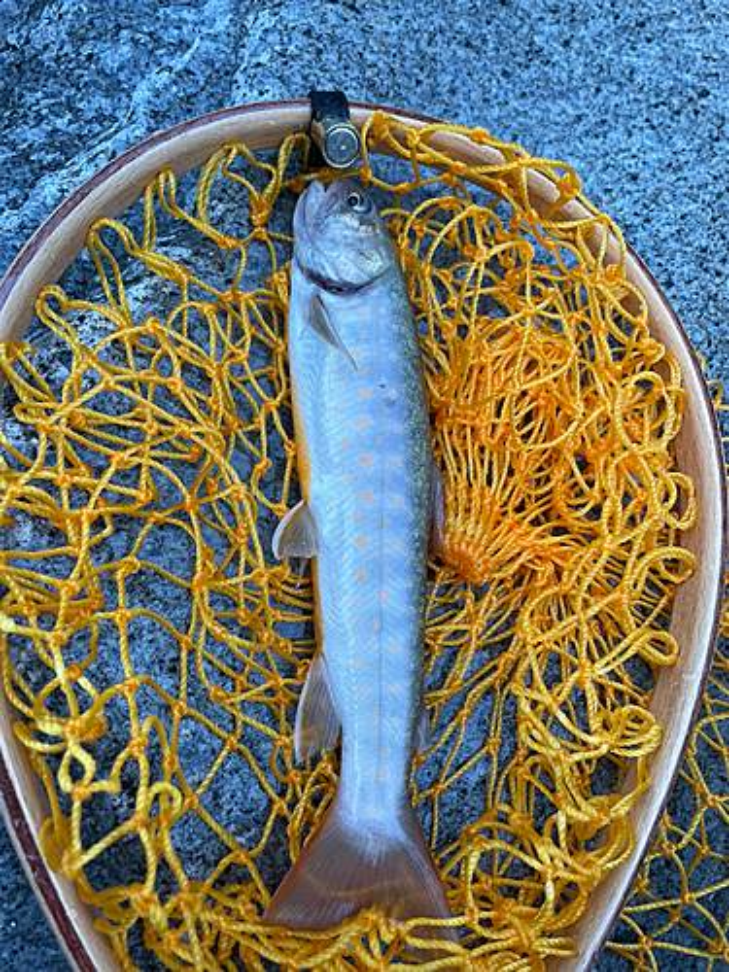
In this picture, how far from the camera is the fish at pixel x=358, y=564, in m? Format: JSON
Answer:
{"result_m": 0.438}
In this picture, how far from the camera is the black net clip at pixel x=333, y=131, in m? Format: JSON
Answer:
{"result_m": 0.436}
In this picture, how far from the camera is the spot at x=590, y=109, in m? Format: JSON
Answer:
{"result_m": 0.550}
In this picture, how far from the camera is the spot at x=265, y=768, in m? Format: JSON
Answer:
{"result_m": 0.451}
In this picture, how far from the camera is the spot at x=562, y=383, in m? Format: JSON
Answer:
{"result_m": 0.472}
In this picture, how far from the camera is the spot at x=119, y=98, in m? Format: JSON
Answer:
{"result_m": 0.510}
